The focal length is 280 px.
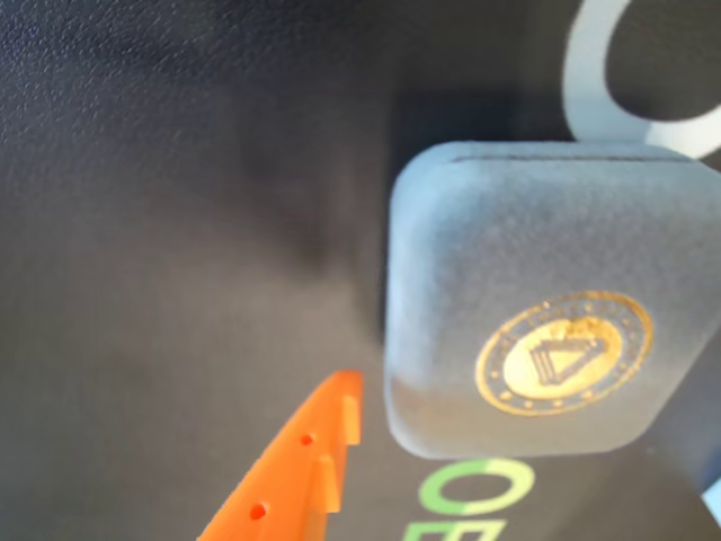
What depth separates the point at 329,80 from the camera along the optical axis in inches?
3.22

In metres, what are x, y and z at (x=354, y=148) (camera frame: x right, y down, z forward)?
(0.001, -0.040, 0.090)

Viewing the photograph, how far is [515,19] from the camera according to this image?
7.7 centimetres

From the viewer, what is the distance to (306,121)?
0.09 meters

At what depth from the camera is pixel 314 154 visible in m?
0.09

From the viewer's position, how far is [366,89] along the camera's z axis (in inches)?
3.27

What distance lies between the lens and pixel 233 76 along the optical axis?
0.08 meters

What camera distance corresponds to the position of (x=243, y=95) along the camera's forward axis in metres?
0.08

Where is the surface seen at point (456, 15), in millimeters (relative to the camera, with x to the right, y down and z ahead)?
(29, -71, 76)

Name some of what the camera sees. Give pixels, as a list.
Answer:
- usb [541, 327]

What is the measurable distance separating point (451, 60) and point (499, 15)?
1.6 centimetres

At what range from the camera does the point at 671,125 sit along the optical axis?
0.09 meters
